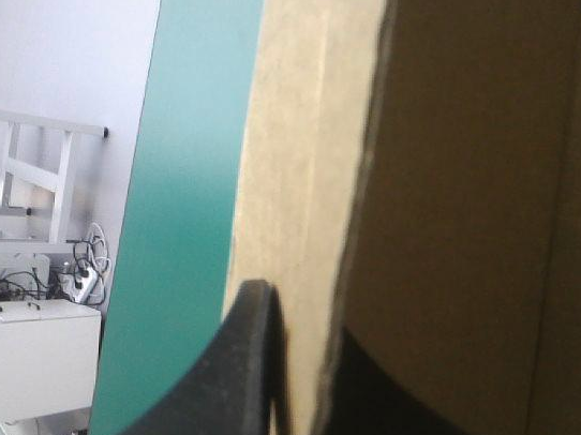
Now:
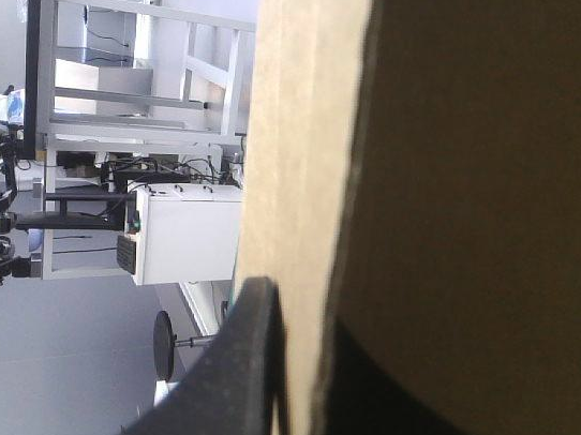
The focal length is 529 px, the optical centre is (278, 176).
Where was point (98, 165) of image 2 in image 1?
out of view
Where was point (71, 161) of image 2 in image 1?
out of view
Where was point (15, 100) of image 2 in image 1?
out of view
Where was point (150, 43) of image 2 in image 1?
out of view
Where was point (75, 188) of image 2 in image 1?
out of view
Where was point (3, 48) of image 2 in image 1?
out of view
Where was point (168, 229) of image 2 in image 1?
out of view
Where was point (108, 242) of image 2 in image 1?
out of view
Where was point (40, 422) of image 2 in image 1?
out of view
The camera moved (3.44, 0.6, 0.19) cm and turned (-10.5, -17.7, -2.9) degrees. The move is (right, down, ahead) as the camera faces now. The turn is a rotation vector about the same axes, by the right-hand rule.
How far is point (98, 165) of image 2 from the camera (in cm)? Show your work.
Match in image 1: out of view, so can't triangulate
Depth ≈ 296.7 cm
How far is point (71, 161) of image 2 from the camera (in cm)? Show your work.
Match in image 1: out of view, so can't triangulate
Depth ≈ 290.3 cm
